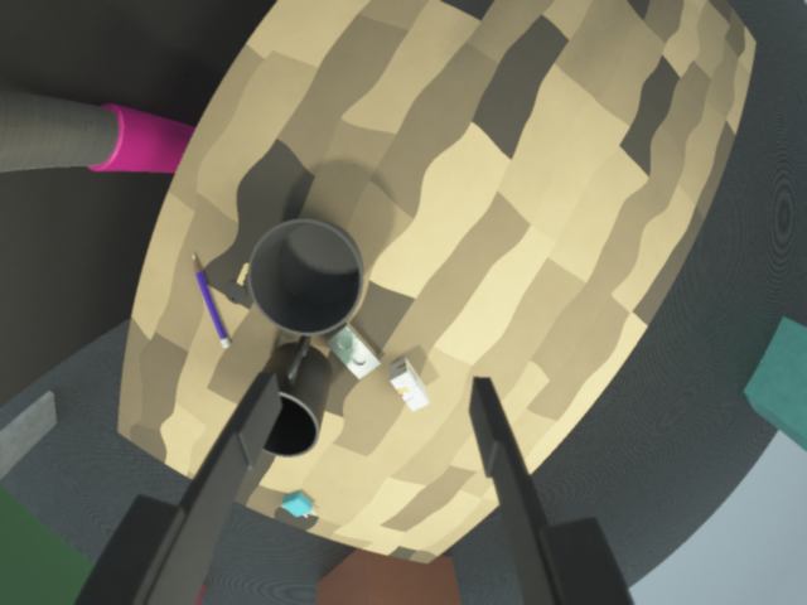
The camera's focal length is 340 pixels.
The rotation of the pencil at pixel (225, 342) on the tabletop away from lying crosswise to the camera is 76°.
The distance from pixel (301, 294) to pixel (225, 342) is 12.1 centimeters.
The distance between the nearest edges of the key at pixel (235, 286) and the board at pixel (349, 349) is 10.9 centimeters.
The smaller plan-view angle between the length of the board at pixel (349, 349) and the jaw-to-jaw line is 51°.
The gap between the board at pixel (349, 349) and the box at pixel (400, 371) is 1.4 centimeters.
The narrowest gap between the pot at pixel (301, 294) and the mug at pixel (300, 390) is 1.0 centimeters.
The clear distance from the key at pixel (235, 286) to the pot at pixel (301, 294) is 3.3 centimeters.
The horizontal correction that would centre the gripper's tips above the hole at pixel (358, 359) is 11.1 centimeters.
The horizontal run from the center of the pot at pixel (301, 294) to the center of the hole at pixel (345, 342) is 9.4 centimeters.
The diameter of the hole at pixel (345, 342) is 1.7 centimeters.
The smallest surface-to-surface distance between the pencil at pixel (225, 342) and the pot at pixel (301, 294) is 9.2 centimeters.
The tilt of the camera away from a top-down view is 18°.
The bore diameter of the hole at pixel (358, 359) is 1.7 centimeters.
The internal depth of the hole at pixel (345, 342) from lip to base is 0.4 centimeters.
